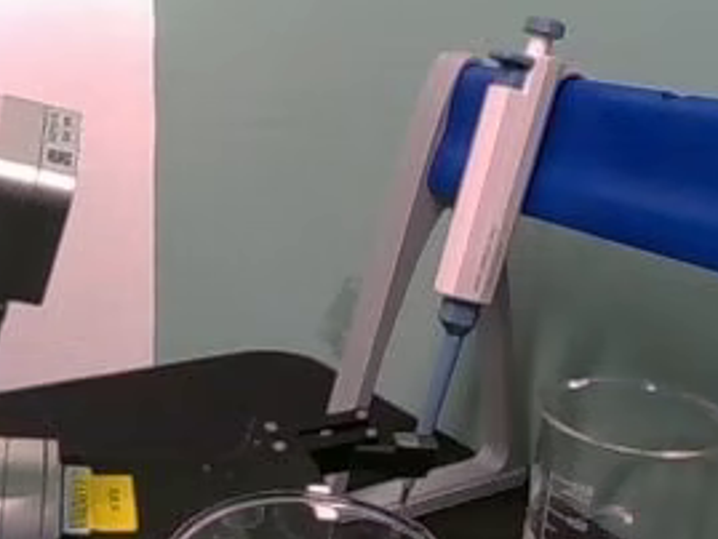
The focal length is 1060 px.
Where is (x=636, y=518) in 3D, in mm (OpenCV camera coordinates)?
(123, 112, 481)

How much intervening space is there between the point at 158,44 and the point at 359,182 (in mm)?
350

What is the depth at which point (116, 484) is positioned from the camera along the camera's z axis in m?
0.356

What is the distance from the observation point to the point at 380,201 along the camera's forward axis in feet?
2.578

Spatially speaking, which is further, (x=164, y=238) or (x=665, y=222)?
(x=164, y=238)

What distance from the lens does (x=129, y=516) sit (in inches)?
13.66

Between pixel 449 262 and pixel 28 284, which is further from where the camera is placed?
pixel 449 262

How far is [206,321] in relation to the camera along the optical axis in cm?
103.2

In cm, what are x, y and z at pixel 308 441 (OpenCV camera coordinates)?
(-2.0, 6.6, 40.2)

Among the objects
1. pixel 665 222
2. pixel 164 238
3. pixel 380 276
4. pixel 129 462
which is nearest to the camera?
pixel 129 462

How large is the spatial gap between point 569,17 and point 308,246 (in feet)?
1.066

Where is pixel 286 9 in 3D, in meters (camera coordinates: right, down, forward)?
(-0.059, -0.210, 0.851)

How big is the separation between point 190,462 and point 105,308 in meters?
0.759

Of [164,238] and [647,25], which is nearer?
[647,25]

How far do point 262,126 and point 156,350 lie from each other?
0.350 metres

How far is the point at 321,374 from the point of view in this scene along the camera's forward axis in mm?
841

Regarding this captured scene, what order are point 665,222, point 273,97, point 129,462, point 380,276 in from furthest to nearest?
point 273,97 > point 380,276 > point 665,222 > point 129,462

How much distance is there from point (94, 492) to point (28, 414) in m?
0.398

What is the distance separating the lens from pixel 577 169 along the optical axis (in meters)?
0.492

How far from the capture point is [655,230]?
457 mm

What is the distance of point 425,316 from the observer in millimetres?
753

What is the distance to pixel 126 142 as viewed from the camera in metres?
1.062

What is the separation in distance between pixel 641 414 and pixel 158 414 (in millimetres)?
350
